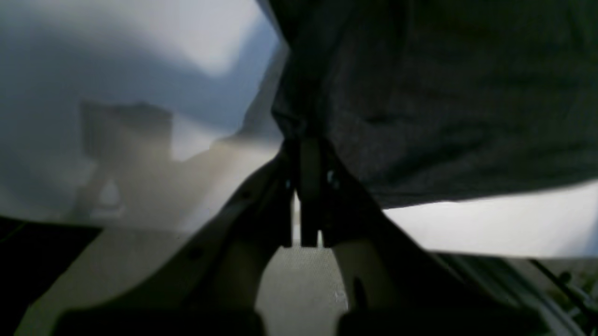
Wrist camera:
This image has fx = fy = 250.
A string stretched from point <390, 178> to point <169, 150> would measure 155 mm.
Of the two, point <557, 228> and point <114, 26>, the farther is point <557, 228>.
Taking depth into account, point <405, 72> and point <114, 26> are 175 mm apart.
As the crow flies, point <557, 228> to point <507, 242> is 51 mm.
